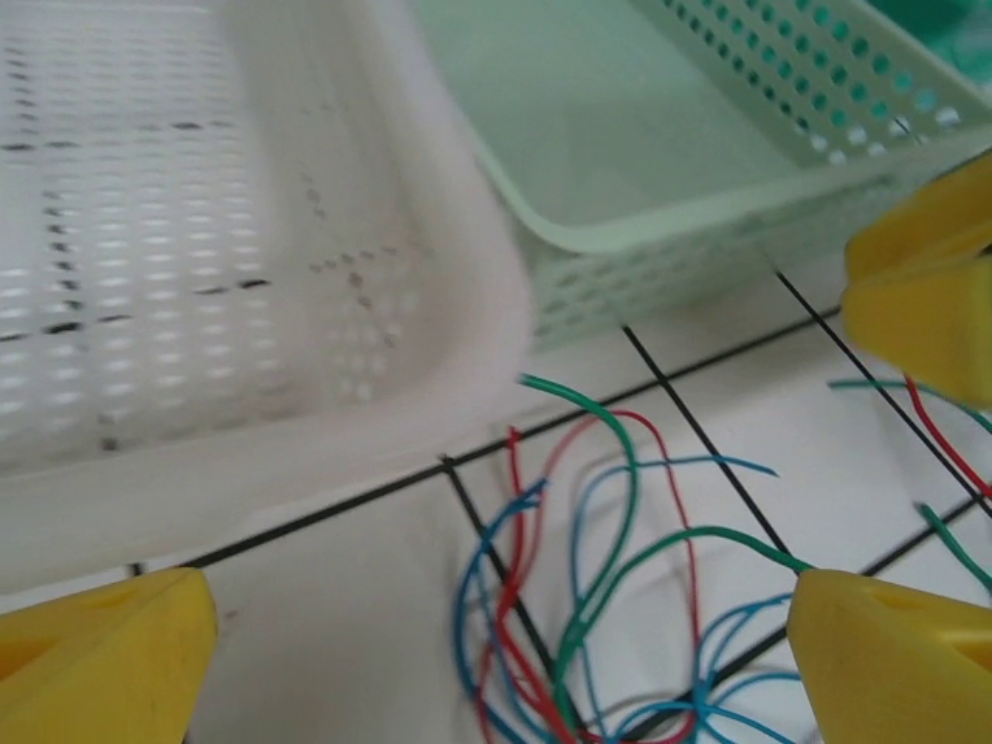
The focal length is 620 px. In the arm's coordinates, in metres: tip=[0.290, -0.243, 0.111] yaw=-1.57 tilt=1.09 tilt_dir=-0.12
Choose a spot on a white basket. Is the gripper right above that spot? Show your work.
White basket: at (264, 285)
Going straight down, the gripper lands at: (422, 694)
Gap right in the image: about -0.071 m
Gap up in the image: about 0.138 m
Image right, in the arm's axes = (cos(yaw), sin(yaw)) = (cos(-1.57), sin(-1.57)) = (0.001, -1.000)
Image up, in the arm's axes = (-sin(yaw), cos(yaw)) = (1.000, 0.001)
Move = gap right * image right + gap up * image up = -0.071 * (0.001, -1.000) + 0.138 * (1.000, 0.001) = (0.138, 0.071) m
Goal = tip + move = (0.290, -0.243) + (0.138, 0.071) = (0.428, -0.172) m
Length of the move = sqrt(0.138^2 + 0.071^2) = 0.155 m
Lined up (within 0.02 m)? 0.155 >= 0.02, so no
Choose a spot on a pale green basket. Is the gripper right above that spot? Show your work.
Pale green basket: at (679, 148)
Going straight down, the gripper lands at: (422, 694)
Gap right in the image: about 0.125 m
Gap up in the image: about 0.278 m
Image right, in the arm's axes = (cos(yaw), sin(yaw)) = (cos(-1.57), sin(-1.57)) = (0.001, -1.000)
Image up, in the arm's axes = (-sin(yaw), cos(yaw)) = (1.000, 0.001)
Move = gap right * image right + gap up * image up = 0.125 * (0.001, -1.000) + 0.278 * (1.000, 0.001) = (0.278, -0.125) m
Goal = tip + move = (0.290, -0.243) + (0.278, -0.125) = (0.568, -0.368) m
Length of the move = sqrt(0.278^2 + (-0.125)^2) = 0.305 m
Lined up (within 0.02 m)? 0.305 >= 0.02, so no
